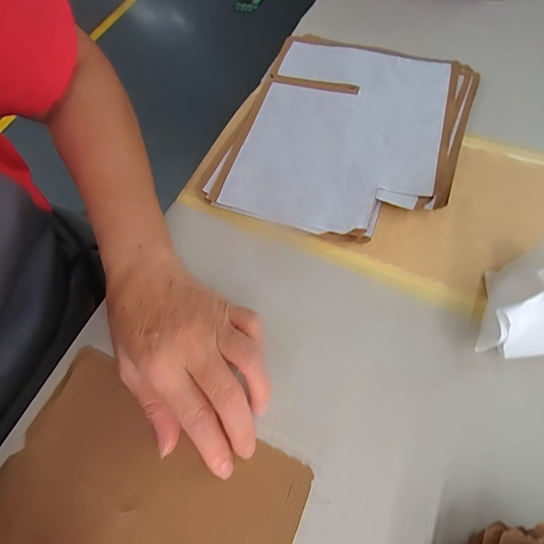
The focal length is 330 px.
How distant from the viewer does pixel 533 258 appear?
0.241 metres

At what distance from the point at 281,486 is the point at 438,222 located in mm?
240

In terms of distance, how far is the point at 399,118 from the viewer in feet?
1.079

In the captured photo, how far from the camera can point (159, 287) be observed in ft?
0.766

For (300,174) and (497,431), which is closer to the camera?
(497,431)

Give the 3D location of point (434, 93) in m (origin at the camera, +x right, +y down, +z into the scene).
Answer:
(0.161, -0.177, 0.332)

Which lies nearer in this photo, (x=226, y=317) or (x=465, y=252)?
(x=226, y=317)

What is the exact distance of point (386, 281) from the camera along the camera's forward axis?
270 mm

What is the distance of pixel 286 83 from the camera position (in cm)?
35.8

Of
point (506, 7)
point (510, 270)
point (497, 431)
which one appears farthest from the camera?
point (506, 7)

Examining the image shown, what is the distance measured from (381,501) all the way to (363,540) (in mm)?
24

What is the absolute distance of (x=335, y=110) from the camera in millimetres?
340

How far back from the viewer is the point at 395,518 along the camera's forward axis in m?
0.206

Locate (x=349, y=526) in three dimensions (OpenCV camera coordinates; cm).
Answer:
(4.7, 15.6, 20.5)

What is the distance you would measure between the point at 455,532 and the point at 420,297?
14.9 centimetres

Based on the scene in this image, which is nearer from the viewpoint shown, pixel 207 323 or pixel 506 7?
pixel 207 323

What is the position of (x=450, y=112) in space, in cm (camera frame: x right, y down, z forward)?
(17.3, -15.5, 32.4)

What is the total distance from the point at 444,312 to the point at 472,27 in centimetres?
49.4

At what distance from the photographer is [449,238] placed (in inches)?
11.16

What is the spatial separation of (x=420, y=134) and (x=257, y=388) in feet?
0.891

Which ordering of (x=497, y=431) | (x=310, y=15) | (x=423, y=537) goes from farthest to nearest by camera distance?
1. (x=310, y=15)
2. (x=497, y=431)
3. (x=423, y=537)

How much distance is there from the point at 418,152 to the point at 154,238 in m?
0.246

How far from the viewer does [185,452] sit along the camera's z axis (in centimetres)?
22.9
